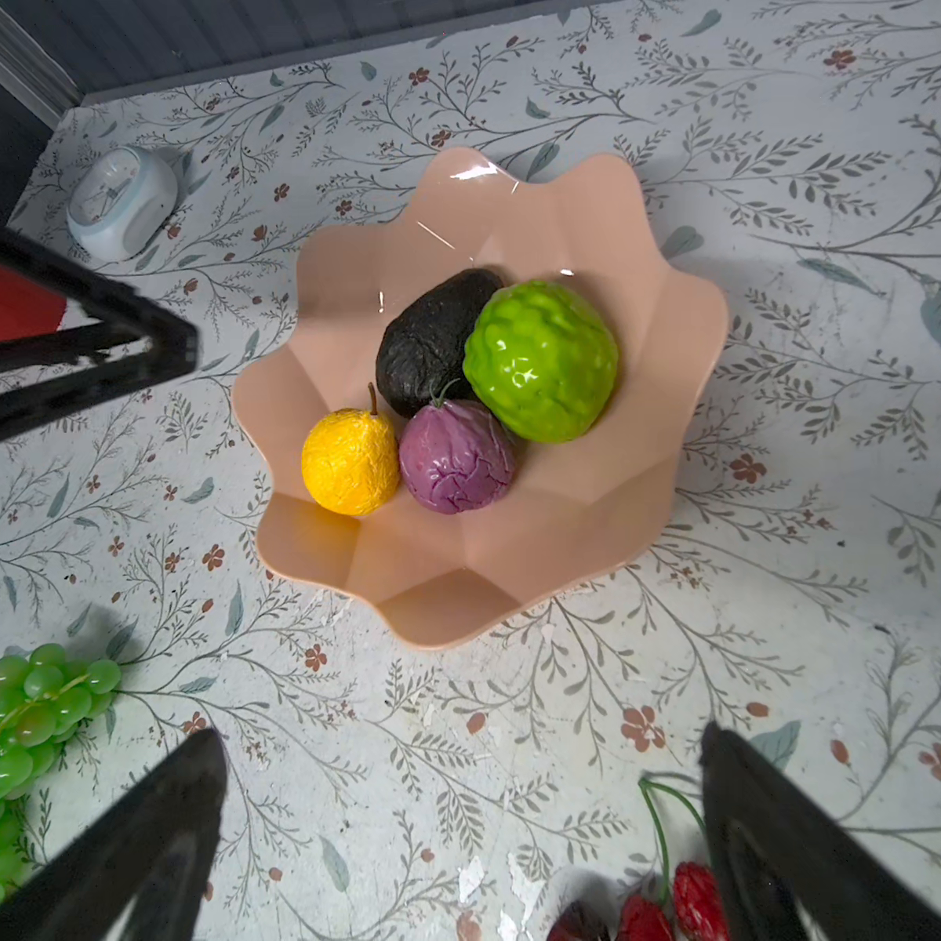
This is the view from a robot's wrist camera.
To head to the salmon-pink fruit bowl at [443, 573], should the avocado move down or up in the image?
down
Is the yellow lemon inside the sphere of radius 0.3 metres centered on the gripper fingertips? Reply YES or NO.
YES
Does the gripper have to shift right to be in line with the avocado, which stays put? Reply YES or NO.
NO
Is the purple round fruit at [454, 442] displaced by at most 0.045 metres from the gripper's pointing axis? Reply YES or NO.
YES
